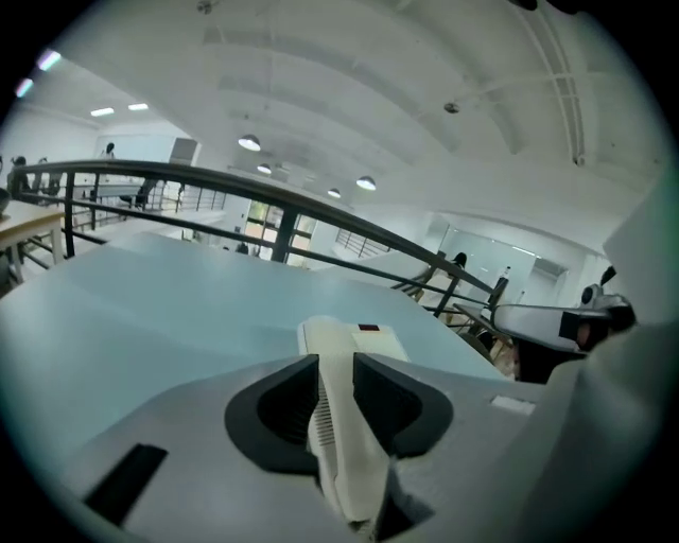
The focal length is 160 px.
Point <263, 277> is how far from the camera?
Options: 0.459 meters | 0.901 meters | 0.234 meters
0.459 meters
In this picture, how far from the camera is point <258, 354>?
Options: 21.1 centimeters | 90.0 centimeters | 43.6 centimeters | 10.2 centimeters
21.1 centimeters
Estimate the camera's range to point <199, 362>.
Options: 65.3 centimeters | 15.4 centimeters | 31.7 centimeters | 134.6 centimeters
15.4 centimeters
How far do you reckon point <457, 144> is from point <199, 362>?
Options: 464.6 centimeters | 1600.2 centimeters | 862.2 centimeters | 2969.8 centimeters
464.6 centimeters
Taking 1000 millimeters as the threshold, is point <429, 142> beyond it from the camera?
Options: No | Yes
Yes
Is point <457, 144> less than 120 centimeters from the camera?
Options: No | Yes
No
